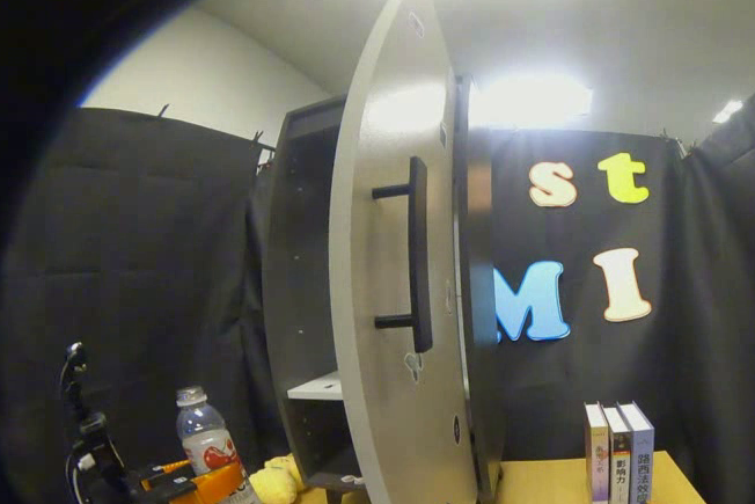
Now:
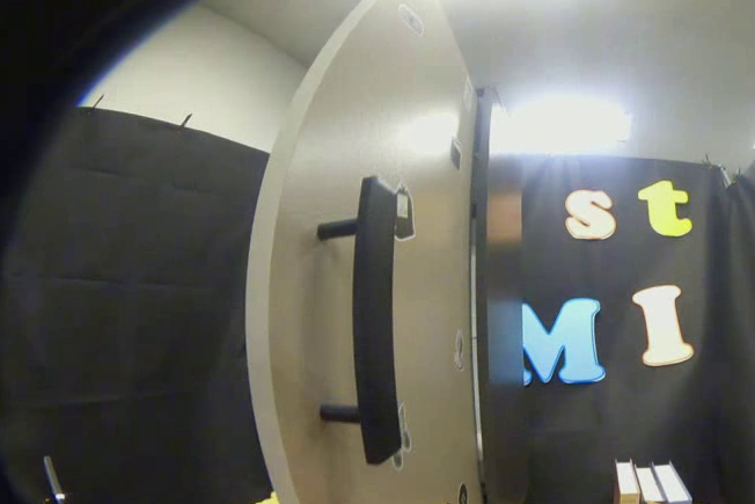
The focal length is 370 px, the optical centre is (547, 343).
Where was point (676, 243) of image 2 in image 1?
[634, 210]
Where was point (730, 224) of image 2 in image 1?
[684, 192]
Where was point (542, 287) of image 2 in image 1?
[509, 252]
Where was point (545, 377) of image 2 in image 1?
[514, 335]
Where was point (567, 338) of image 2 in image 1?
[534, 299]
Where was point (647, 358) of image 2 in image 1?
[609, 315]
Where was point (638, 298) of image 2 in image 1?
[599, 260]
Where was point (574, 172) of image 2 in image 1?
[537, 145]
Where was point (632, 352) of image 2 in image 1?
[595, 310]
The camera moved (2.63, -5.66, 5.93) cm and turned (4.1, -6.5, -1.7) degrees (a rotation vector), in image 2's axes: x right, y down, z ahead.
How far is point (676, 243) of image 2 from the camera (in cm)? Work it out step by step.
Match in image 1: (634, 210)
Lens distortion: too large to triangulate
Depth by eye: about 112.2 cm
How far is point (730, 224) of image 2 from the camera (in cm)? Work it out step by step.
Match in image 1: (684, 192)
Lens distortion: too large to triangulate
Depth by eye: about 108.9 cm
